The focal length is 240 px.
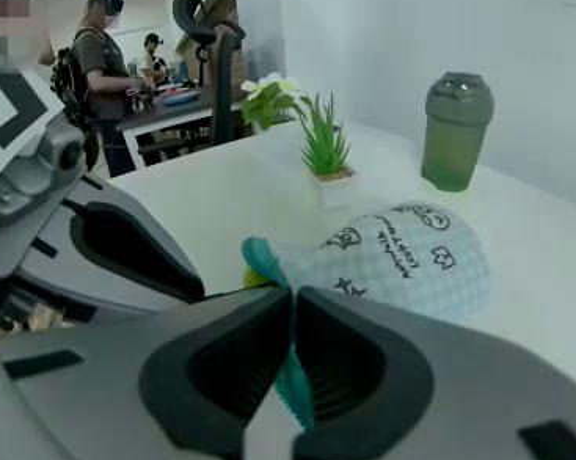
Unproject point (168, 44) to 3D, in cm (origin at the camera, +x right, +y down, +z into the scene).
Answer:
(-249.5, -355.8, 354.3)

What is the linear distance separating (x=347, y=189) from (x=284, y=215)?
0.08 meters

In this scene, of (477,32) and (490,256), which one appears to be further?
(477,32)

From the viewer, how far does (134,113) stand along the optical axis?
1.15 metres

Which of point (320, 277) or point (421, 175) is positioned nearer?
point (320, 277)

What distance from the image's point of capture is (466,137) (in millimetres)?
227

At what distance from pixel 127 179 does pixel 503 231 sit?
609mm

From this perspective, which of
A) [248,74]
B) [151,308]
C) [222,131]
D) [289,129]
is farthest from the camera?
[248,74]

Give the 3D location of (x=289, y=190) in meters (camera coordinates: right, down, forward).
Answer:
(0.002, -0.056, 0.336)

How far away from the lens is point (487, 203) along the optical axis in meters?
0.26

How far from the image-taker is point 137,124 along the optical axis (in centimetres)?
98.4

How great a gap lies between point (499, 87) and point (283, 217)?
0.45m

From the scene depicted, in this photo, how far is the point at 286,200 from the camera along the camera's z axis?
1.043 ft

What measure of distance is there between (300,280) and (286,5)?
0.67 metres

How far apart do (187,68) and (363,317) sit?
395.8cm

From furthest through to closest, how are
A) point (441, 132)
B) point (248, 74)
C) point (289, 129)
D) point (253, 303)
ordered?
point (248, 74) → point (289, 129) → point (441, 132) → point (253, 303)

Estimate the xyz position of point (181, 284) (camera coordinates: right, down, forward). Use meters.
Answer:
(-0.071, 0.039, 0.156)

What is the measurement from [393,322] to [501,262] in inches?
8.18

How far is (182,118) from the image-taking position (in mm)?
1067

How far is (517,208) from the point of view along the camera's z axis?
0.791ft

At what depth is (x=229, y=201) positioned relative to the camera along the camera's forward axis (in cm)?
32.8

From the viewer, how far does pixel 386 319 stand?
0.08 metres

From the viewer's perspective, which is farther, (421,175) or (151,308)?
(421,175)
